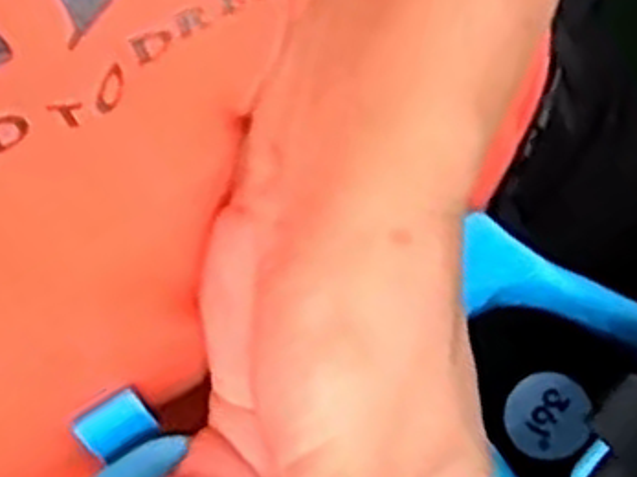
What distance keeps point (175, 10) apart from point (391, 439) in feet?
0.310

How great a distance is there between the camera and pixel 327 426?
24.7 cm

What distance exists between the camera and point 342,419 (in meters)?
0.246

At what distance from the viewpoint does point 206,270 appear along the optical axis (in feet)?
0.903

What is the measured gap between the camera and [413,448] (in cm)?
25.0

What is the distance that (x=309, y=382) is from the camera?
0.247 meters

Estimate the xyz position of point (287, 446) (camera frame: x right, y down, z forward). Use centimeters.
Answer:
(-0.6, 4.3, 25.4)

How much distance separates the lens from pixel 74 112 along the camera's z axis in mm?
212

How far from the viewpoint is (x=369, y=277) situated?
24.4cm

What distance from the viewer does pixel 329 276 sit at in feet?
0.811

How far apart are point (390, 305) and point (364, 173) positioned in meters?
0.027

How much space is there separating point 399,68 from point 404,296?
0.156 feet

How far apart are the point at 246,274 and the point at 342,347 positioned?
3.3 cm

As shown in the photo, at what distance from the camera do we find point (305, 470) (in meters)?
0.251

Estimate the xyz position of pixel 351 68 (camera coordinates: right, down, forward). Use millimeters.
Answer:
(7, -35, 256)

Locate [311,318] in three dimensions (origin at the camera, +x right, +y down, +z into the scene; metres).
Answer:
(-0.001, 0.016, 0.249)
